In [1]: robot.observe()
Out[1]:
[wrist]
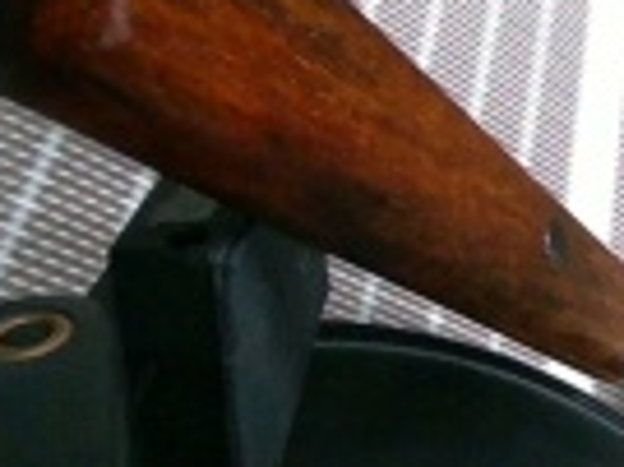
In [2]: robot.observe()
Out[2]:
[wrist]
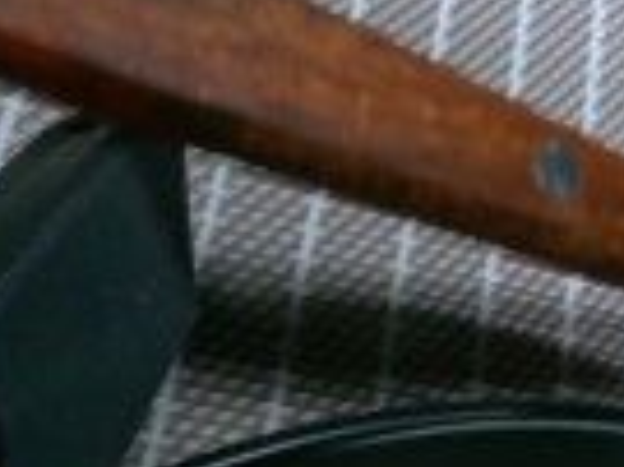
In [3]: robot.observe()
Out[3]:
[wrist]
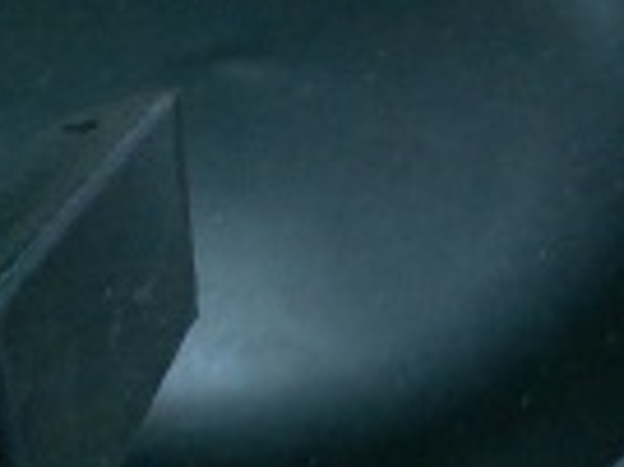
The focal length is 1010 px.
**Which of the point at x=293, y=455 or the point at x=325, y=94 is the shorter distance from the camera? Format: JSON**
{"value": "point at x=293, y=455"}

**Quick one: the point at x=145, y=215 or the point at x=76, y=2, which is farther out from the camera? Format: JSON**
{"value": "point at x=76, y=2"}

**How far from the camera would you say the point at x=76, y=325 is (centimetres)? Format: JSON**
{"value_cm": 8.0}

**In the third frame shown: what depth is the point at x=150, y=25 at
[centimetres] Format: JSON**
{"value_cm": 20.3}

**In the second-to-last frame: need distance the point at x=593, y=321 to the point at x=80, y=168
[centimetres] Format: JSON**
{"value_cm": 8.3}

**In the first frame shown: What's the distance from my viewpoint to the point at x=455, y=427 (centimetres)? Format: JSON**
{"value_cm": 13.1}

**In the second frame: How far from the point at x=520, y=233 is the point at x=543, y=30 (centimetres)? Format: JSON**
{"value_cm": 6.1}

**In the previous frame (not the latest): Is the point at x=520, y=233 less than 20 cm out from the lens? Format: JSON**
{"value": true}

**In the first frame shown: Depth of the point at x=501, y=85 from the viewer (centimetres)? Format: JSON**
{"value_cm": 18.1}

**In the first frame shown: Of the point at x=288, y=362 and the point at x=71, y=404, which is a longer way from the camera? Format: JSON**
{"value": "point at x=288, y=362"}

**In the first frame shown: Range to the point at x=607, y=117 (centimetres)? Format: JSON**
{"value_cm": 19.5}

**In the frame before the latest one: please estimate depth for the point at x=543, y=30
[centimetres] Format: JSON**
{"value_cm": 14.8}

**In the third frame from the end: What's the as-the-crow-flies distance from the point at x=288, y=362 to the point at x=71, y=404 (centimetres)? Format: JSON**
{"value_cm": 2.6}

